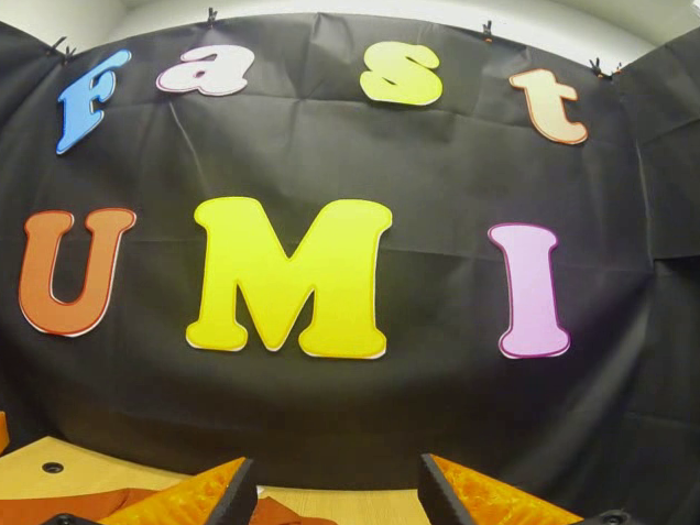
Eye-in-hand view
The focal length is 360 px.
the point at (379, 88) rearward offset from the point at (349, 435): 18.6 centimeters
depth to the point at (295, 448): 58.8 centimeters
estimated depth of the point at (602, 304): 68.0 centimeters
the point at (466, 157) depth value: 75.7 centimeters
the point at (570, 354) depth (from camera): 66.3 centimeters
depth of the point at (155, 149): 64.6 centimeters
